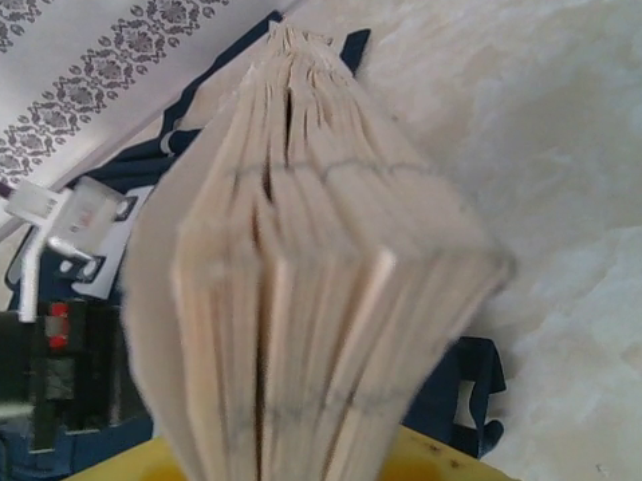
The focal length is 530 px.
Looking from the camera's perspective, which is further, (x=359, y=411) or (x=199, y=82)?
(x=199, y=82)

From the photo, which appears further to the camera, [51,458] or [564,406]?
[51,458]

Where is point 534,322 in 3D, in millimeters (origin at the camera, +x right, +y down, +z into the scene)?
(119, 46, 303)

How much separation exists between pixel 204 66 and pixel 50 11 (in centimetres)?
18.5

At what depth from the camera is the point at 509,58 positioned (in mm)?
382

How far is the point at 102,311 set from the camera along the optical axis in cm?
26.1

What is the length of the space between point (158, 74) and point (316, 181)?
0.664 meters

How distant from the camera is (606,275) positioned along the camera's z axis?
0.953ft

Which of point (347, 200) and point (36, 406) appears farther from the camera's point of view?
point (36, 406)

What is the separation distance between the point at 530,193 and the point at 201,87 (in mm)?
434

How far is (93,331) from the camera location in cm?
25.2

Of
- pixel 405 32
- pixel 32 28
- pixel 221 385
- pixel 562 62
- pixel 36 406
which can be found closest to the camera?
pixel 221 385

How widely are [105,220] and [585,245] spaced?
0.264 meters

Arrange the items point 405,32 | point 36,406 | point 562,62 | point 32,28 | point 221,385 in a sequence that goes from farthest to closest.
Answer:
point 32,28
point 405,32
point 562,62
point 36,406
point 221,385

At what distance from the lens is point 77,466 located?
14.56 inches

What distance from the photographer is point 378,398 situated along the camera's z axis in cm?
5.8

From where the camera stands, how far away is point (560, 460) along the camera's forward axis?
27.0 cm

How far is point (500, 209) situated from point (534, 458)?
5.77 inches

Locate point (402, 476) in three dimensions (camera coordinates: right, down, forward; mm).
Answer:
(11, 32, 73)

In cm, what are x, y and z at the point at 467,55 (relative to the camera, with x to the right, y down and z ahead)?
(11.1, -14.1, 40.6)

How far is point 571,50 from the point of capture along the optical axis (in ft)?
1.167

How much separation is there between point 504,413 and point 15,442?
37.6 cm

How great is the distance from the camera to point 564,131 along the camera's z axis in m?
0.337
